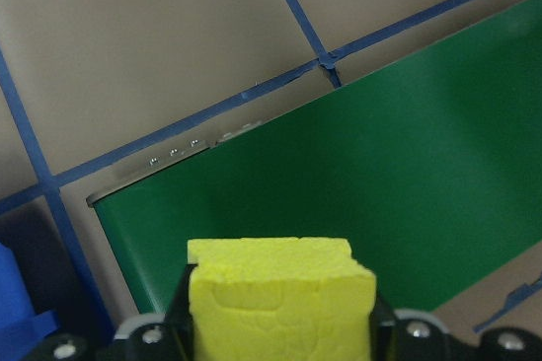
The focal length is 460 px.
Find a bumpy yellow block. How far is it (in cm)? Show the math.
Position in the image: (274, 299)
Edges: (190, 299), (374, 299)
Span in pixels = 374 - 190 = 184 px
Real span: about 4.9 cm
Distance = focal length * real span / span in pixels = 460 * 4.9 / 184 = 12.2 cm
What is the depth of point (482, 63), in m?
0.328
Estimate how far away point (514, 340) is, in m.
0.102
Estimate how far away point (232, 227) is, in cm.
27.9
